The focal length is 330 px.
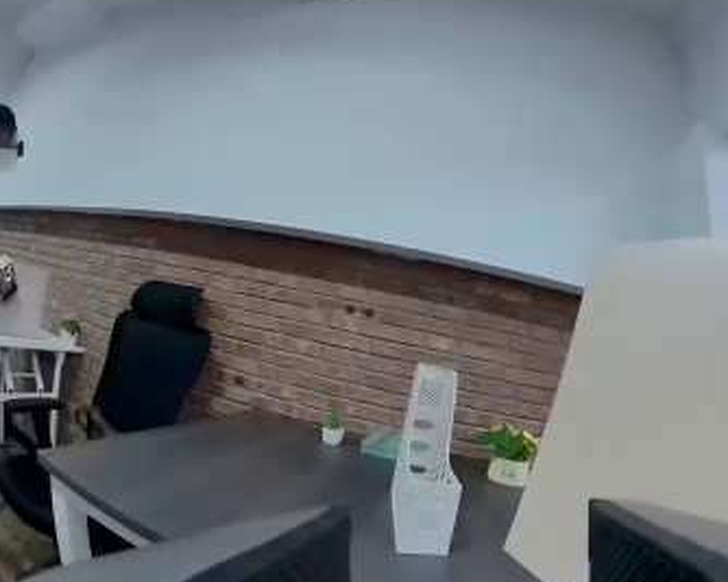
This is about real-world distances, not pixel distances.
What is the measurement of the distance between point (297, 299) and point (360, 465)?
69.2 centimetres

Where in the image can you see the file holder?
(426, 482)

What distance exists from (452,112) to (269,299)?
100.6 cm

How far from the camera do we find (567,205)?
39.88 inches

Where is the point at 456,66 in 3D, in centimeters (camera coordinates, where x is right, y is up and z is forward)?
(32.0, 96.7, 127.1)

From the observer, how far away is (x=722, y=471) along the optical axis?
3.90 inches

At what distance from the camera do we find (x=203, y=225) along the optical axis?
1531 millimetres

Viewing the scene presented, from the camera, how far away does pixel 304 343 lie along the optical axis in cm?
127.8

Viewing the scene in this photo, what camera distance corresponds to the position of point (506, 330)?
3.587 ft

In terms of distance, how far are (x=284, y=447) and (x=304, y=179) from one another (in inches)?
36.31

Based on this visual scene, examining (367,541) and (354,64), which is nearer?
(367,541)

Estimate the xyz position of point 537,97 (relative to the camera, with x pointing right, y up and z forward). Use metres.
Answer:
(0.634, 0.829, 1.152)

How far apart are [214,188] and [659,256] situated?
59.39 inches

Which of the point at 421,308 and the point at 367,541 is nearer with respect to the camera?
the point at 367,541

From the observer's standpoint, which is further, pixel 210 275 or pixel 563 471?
pixel 210 275

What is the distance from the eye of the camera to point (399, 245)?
112.4cm

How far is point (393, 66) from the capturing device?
4.394 ft

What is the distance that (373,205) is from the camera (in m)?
1.18
